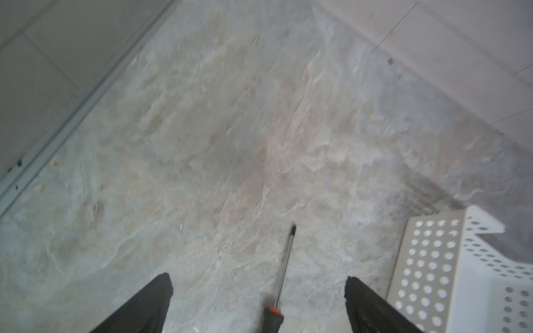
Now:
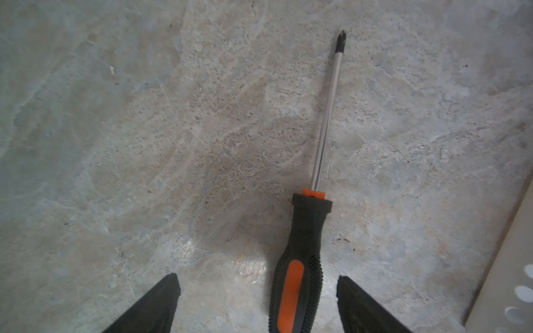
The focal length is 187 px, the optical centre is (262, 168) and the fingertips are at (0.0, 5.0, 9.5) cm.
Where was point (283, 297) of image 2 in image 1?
out of view
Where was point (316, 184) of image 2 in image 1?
[276, 304]
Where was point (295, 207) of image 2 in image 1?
[264, 317]
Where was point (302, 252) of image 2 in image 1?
out of view
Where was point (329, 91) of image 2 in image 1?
[287, 251]
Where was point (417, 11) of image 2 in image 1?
[328, 218]
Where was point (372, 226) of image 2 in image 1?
[305, 331]
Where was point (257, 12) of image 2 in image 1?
[257, 208]
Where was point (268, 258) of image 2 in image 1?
out of view
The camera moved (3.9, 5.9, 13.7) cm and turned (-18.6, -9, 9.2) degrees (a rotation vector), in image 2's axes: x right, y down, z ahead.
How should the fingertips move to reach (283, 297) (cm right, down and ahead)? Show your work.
Match in image 1: out of view, so can't triangulate
Depth ≈ 11.3 cm
Right of the camera ≈ 1.3 cm
Down from the camera ≈ 7.3 cm
From the fingertips = (right, down, depth) - fingertips = (1.3, 7.3, 11.3) - (0.0, 5.0, 9.5) = (1.3, 2.3, 1.8) cm
Is that point where the fingertips would close? no
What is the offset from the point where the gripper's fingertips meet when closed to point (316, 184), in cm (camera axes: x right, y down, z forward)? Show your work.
Match in image 1: (276, 304)
Lens distortion: small, but non-square pixels can throw off triangulation
Depth ≈ 12.4 cm
Right of the camera = (x - centre x) · depth / focal length = (316 - 262) · 12.4 / 187 = 3.6 cm
Down from the camera = (y - centre y) · depth / focal length = (184 - 168) · 12.4 / 187 = 1.1 cm
From the fingertips = (right, down, depth) - fingertips = (3.6, 1.1, 12.4) - (0.0, 5.0, 9.5) = (3.6, -3.9, 2.9) cm
Is that point where the fingertips would close? no
